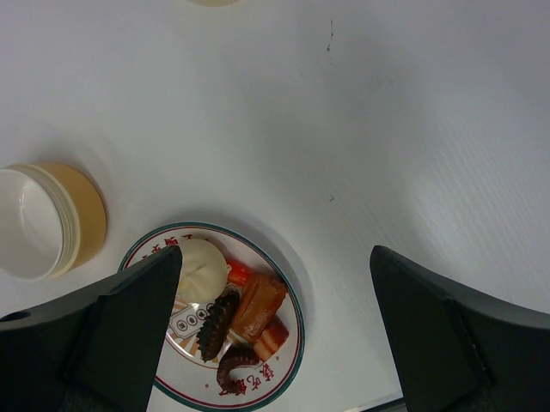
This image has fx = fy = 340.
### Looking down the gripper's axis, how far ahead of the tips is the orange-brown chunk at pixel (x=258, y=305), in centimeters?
It's 4.4 cm.

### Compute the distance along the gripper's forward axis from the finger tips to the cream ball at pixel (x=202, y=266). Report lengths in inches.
2.5 in.

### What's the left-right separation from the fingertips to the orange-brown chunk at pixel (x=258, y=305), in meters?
Around 0.016 m left.

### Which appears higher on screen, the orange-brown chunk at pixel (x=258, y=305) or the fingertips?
The fingertips are higher in the shot.

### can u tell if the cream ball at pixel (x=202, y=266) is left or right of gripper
My answer: left.

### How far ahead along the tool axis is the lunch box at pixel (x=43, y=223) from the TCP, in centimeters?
That'd be 14.1 cm.

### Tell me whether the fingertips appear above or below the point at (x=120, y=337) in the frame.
The fingertips appear above the point at (x=120, y=337) in the frame.

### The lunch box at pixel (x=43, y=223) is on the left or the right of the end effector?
Should be left.

